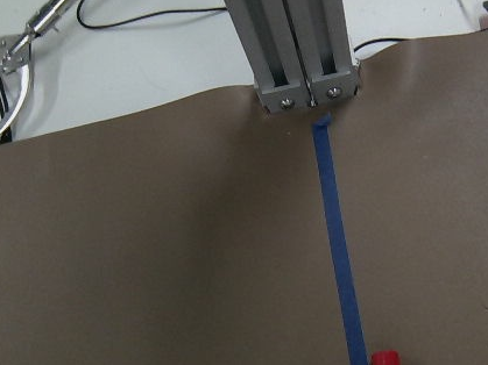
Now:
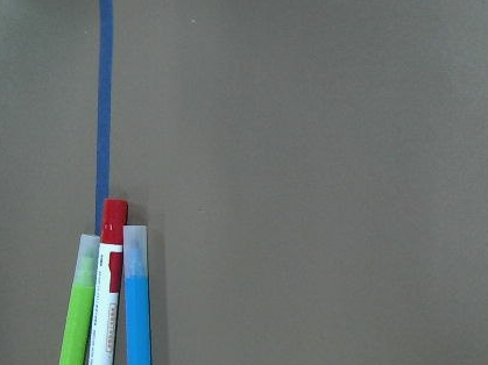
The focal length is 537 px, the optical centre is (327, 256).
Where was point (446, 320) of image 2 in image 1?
out of view
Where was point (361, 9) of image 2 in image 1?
out of view
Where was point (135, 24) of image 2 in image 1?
[359, 171]
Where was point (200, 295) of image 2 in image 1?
out of view
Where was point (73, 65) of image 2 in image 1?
[294, 221]
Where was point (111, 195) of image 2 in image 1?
[373, 351]
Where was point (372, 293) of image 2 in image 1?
out of view
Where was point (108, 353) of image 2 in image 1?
out of view
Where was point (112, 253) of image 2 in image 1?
out of view
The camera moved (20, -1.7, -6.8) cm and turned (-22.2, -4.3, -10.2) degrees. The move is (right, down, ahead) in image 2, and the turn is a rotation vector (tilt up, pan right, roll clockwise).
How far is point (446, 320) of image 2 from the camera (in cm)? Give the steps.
Match in image 1: out of view, so can't triangulate
Estimated depth ≈ 33.2 cm
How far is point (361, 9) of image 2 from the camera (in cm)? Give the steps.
Match in image 1: out of view, so can't triangulate
Estimated depth ≈ 34.1 cm
